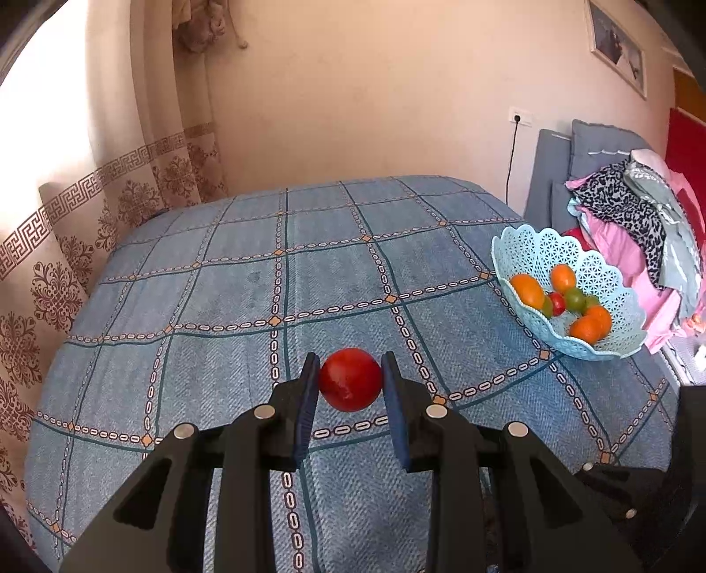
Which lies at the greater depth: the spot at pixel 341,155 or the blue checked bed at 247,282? spot at pixel 341,155
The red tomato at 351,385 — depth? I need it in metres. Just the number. 0.108
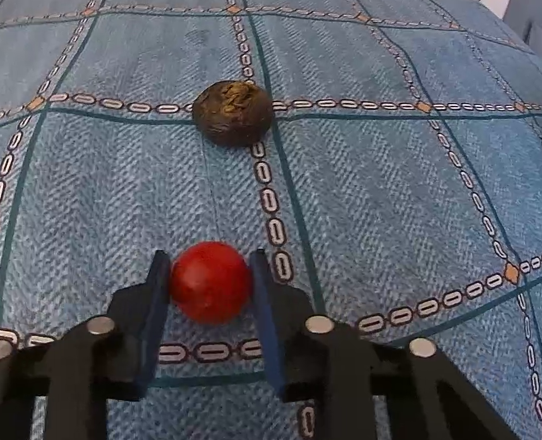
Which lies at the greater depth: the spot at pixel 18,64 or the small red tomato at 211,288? spot at pixel 18,64
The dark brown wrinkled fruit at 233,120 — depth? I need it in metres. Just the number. 0.157
